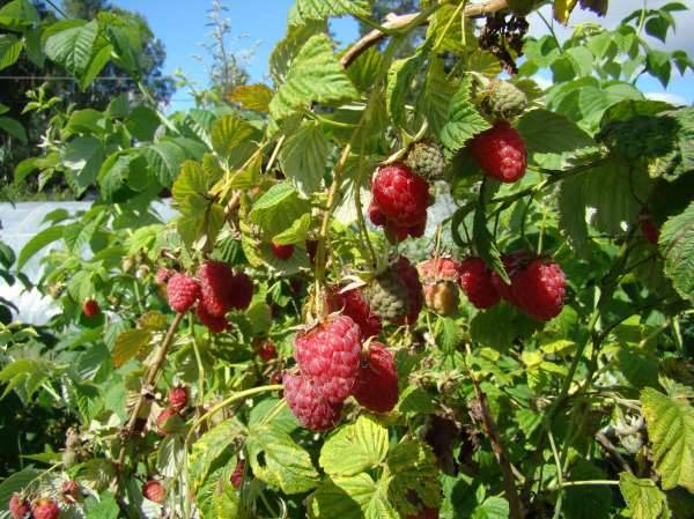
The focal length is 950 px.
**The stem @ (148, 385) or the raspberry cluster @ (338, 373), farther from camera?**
Farther: the stem

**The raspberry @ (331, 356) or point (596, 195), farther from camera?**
Farther: point (596, 195)

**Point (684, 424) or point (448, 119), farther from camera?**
Farther: point (684, 424)

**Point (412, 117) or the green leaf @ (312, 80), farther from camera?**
Farther: point (412, 117)

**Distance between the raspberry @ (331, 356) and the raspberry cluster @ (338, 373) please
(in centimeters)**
Roughly 0.6 centimeters in a straight line.

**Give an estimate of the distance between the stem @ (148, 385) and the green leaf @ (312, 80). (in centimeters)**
About 26.0 centimeters, straight-line.

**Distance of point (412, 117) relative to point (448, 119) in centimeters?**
They're about 1.7 centimeters apart.

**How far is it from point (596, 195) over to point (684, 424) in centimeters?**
approx 9.6 centimeters

